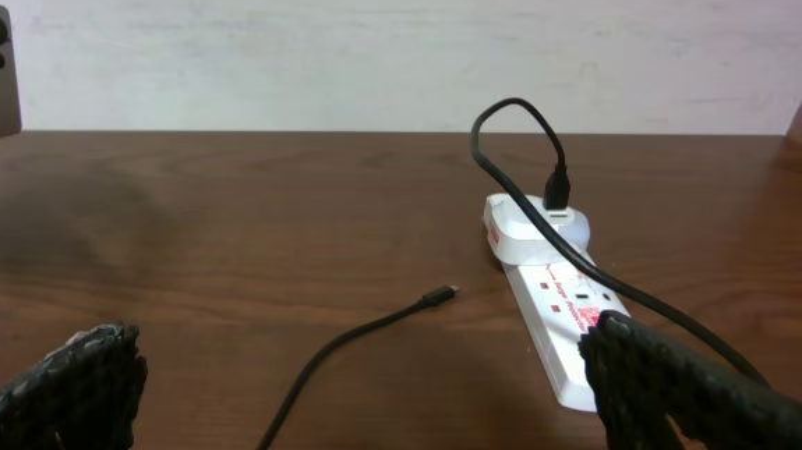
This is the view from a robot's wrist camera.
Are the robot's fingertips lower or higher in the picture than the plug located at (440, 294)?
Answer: lower
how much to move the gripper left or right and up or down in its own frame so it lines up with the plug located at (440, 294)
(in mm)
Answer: right: 65, down: 135
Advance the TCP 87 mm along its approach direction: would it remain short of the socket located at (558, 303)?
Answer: yes
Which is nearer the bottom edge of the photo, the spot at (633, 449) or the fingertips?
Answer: the spot at (633, 449)
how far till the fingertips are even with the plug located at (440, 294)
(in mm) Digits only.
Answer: 206
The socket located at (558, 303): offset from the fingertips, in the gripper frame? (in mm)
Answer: right: 139, down: 121, forward: 178
